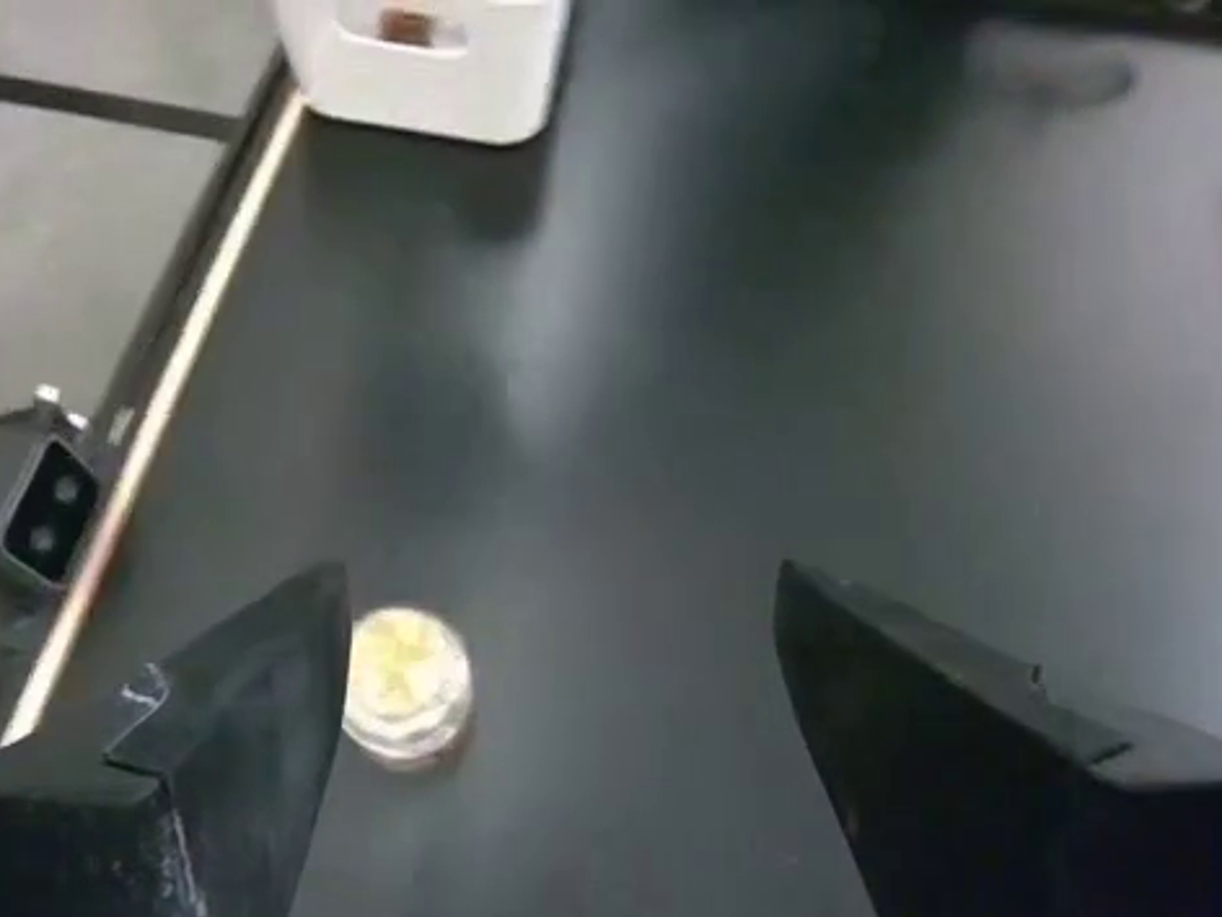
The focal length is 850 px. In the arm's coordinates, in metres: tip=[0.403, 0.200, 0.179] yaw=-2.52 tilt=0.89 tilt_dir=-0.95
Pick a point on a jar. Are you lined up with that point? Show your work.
Jar: at (407, 679)
Where the gripper would land, going straight down: (532, 812)
Gap right in the image: about -0.036 m
Gap up in the image: about 0.026 m
Image right, in the arm's axes = (cos(yaw), sin(yaw)) = (cos(-2.52), sin(-2.52)) = (-0.813, -0.582)
Image up, in the arm's axes = (-sin(yaw), cos(yaw)) = (0.582, -0.813)
Move = gap right * image right + gap up * image up = -0.036 * (-0.813, -0.582) + 0.026 * (0.582, -0.813) = (0.044, 0.000) m
Target = tip + move = (0.403, 0.200) + (0.044, 0.000) = (0.447, 0.200) m
Distance to move = sqrt(0.044^2 + 0.000^2) = 0.044 m
Lined up (within 0.02 m)? 0.044 >= 0.02, so no
